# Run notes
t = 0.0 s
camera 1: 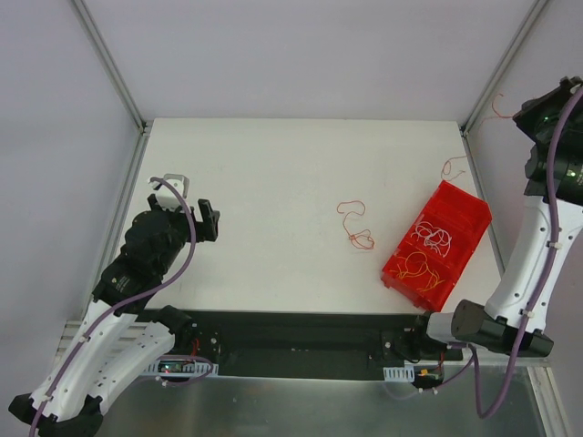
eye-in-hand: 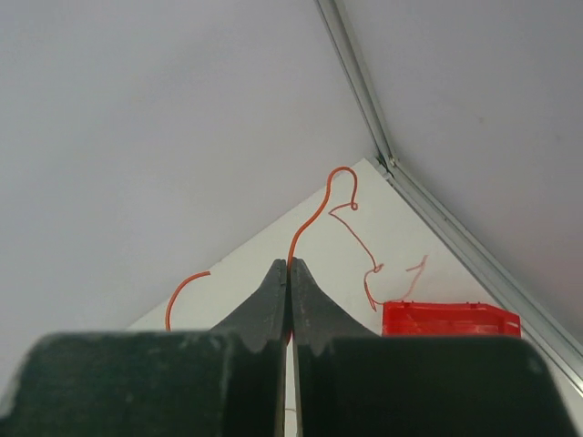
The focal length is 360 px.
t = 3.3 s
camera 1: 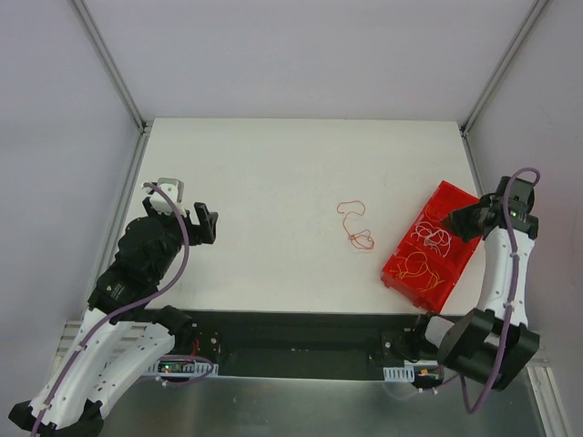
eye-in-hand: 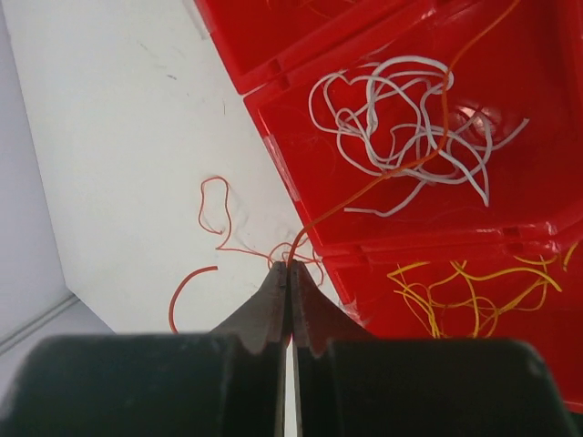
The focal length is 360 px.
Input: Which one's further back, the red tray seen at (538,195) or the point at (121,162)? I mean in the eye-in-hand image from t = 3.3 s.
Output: the point at (121,162)
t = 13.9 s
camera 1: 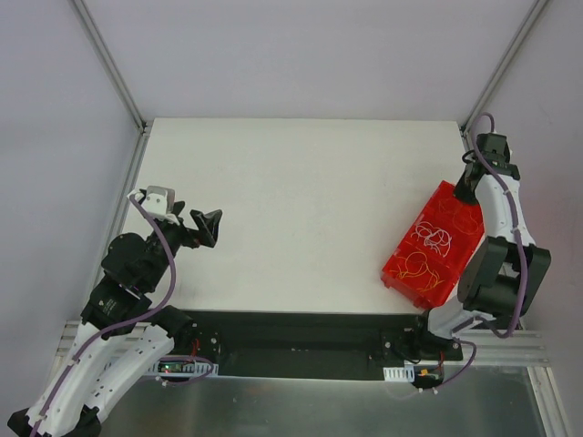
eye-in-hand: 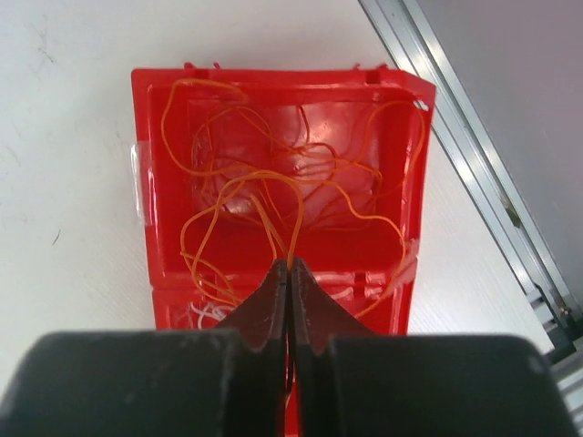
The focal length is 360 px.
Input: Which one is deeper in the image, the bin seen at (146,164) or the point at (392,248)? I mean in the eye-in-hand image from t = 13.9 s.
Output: the point at (392,248)
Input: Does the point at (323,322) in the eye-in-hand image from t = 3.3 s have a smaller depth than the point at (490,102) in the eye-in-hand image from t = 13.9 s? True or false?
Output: true
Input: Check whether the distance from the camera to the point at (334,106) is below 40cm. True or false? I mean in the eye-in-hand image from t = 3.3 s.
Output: true
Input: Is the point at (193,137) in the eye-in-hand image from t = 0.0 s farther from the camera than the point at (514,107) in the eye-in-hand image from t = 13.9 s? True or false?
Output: true
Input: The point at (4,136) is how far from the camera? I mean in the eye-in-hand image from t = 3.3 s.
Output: 56.5cm
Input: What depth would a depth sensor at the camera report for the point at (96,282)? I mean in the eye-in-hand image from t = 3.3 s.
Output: 80.7cm
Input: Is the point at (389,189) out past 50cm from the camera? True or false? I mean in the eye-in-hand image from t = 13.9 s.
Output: false
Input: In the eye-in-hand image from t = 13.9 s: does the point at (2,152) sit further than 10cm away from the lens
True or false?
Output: true
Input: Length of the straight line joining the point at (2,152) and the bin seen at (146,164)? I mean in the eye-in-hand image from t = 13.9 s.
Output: 15.7cm
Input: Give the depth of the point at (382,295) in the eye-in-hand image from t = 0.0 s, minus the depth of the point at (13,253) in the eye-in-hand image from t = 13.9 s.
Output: 35.2cm
